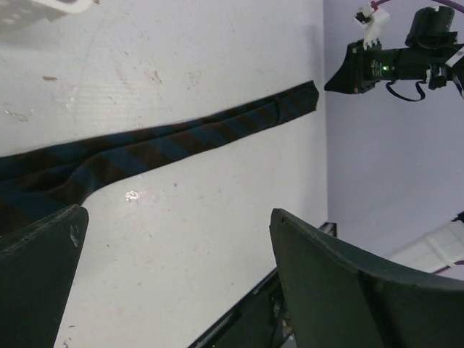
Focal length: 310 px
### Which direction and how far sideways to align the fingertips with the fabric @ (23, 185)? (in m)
Left: 0.127 m

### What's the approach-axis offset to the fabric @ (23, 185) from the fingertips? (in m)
0.071 m

